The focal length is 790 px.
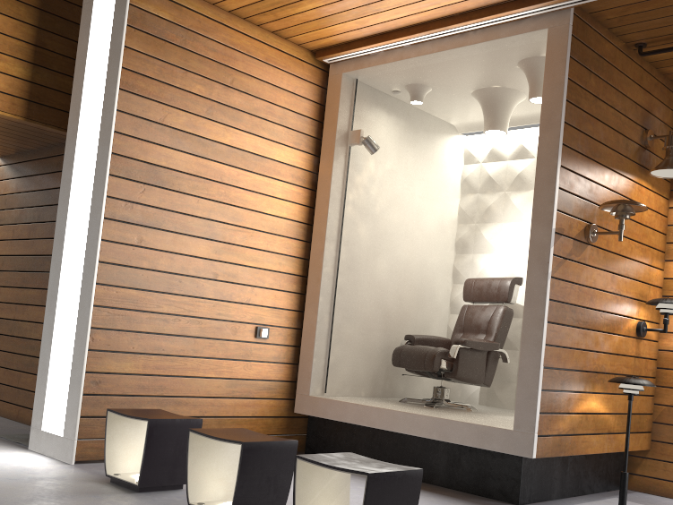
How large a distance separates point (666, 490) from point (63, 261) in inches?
177

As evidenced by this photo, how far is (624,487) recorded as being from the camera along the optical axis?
15.8 feet

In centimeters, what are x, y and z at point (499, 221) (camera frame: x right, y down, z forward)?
(142, -27, 692)

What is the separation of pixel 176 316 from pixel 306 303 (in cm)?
114

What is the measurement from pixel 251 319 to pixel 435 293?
6.44 ft

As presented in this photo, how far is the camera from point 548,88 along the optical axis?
191 inches

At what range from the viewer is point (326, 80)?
6.25 meters

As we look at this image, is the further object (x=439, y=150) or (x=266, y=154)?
(x=439, y=150)

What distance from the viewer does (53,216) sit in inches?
248

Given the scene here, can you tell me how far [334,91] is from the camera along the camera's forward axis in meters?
6.14

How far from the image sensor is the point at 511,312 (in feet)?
20.3

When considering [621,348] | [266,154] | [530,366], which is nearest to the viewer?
[530,366]

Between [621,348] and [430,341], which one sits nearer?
[621,348]

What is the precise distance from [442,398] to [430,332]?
3.11ft

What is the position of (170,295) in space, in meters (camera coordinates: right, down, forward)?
(-1.08, 0.29, 5.18)

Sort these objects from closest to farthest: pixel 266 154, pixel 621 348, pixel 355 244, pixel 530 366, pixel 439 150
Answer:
pixel 530 366 < pixel 621 348 < pixel 266 154 < pixel 355 244 < pixel 439 150

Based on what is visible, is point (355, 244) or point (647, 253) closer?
point (647, 253)

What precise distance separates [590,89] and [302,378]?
2839mm

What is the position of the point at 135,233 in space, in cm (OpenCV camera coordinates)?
(-126, -12, 500)

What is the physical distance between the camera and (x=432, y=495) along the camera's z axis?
4.82 metres

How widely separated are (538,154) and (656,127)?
1488 mm

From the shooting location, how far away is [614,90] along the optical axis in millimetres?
5280

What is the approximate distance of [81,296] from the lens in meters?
4.85
